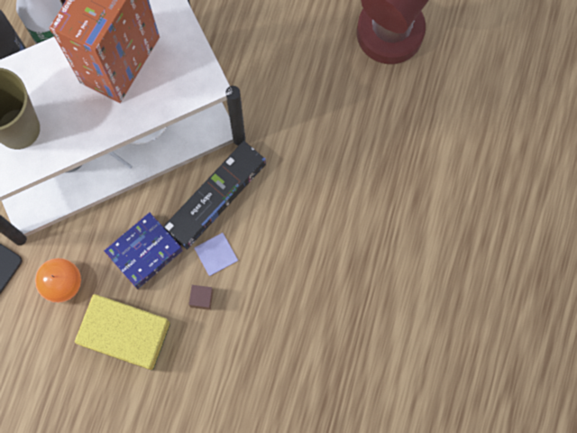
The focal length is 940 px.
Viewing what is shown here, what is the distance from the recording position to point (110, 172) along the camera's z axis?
137.2 cm

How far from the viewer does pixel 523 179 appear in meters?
1.39

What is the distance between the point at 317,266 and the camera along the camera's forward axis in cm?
135.8

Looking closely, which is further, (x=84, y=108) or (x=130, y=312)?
(x=130, y=312)

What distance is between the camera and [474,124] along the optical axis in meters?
1.41

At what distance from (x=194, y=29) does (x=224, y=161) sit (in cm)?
21.1

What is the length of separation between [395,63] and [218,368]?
52.9cm

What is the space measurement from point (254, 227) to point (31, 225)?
323 mm

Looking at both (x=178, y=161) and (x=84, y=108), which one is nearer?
(x=84, y=108)

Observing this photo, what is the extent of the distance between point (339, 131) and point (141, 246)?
13.42 inches

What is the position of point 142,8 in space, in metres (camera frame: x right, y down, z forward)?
(-0.175, -0.249, 1.121)

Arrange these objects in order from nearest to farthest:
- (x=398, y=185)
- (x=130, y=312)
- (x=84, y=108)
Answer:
(x=84, y=108) < (x=130, y=312) < (x=398, y=185)

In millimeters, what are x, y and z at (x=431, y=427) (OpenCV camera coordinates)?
(199, 294, 1306)

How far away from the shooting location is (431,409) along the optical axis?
1.31 m

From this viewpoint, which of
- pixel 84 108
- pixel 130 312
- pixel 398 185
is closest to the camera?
pixel 84 108

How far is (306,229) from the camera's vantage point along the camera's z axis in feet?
4.50

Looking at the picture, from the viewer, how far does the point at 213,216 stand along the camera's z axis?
52.94 inches

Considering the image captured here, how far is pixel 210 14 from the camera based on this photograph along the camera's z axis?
1.45 m

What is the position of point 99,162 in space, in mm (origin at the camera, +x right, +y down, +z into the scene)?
(-278, -79, 1375)

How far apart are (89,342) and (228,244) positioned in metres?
0.24

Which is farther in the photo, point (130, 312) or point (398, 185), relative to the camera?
point (398, 185)

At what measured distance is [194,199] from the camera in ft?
4.41

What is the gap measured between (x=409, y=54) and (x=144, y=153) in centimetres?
42.4
